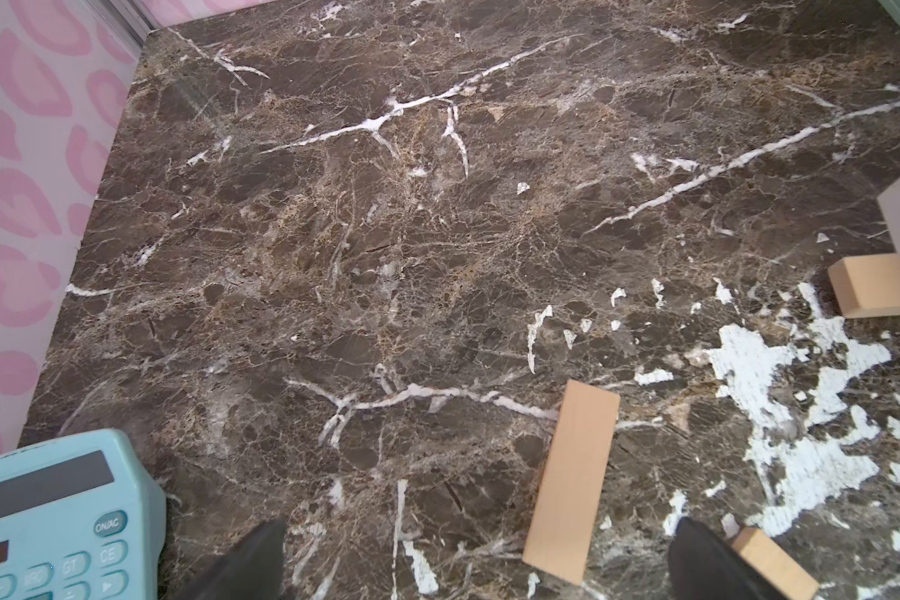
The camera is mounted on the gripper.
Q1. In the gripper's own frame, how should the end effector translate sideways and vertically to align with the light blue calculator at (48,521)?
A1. 23.0 cm to the left, 10.6 cm down.

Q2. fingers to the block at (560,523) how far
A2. 12.2 cm.

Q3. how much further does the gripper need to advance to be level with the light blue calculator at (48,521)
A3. 8.6 cm.

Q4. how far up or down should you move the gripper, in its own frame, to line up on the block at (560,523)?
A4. 8.9 cm down.

